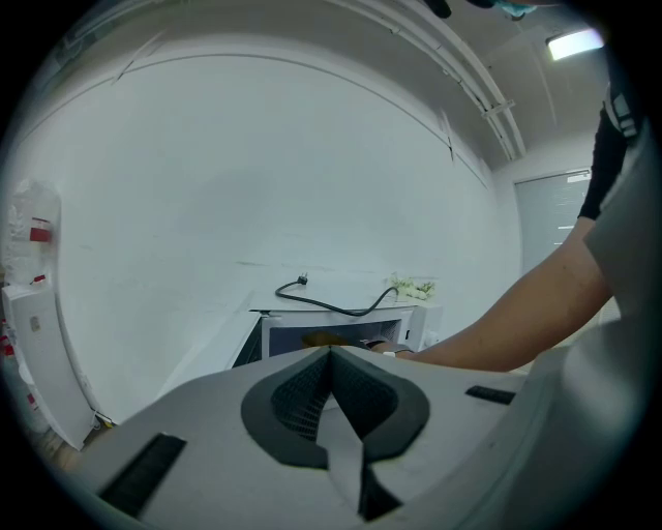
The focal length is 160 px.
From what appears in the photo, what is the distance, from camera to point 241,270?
1.624 feet

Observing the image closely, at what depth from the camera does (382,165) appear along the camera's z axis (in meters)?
0.709

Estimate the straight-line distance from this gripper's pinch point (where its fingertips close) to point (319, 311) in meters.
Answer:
0.151

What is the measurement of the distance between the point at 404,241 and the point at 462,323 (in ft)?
3.495

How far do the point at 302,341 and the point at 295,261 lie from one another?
0.281 m

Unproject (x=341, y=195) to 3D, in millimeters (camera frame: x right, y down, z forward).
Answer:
(43, -298, 628)

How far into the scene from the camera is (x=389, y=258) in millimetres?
725

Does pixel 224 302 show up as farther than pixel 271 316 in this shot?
Yes

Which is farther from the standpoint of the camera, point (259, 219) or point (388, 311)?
point (259, 219)

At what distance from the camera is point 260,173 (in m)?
0.506

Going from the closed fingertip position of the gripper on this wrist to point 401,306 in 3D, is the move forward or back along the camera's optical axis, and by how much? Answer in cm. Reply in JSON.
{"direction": "forward", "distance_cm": 22.5}

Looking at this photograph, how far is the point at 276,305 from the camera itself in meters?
0.250

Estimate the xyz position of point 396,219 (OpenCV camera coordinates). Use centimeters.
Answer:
(32.9, -23.0, 74.1)

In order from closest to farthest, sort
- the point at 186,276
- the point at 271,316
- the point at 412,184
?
1. the point at 271,316
2. the point at 186,276
3. the point at 412,184

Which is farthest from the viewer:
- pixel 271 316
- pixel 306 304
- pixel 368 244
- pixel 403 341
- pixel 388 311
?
pixel 368 244

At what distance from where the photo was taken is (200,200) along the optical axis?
0.434m

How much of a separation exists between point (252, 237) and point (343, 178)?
450 millimetres

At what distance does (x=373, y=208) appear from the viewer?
687mm

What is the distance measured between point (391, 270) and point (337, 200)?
41.3 cm

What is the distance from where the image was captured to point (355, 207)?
65.1cm

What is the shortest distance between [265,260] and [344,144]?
2.098ft

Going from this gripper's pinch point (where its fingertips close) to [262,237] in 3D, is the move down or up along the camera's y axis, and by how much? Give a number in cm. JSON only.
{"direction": "up", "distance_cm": 15.1}

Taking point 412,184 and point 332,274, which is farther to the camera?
point 412,184

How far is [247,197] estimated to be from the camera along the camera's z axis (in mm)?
495

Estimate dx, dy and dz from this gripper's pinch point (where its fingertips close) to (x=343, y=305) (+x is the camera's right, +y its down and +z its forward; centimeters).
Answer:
(1.7, 2.9, 19.8)

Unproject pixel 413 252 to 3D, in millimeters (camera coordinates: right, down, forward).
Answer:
(442, -72, 789)

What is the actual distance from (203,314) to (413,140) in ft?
4.850
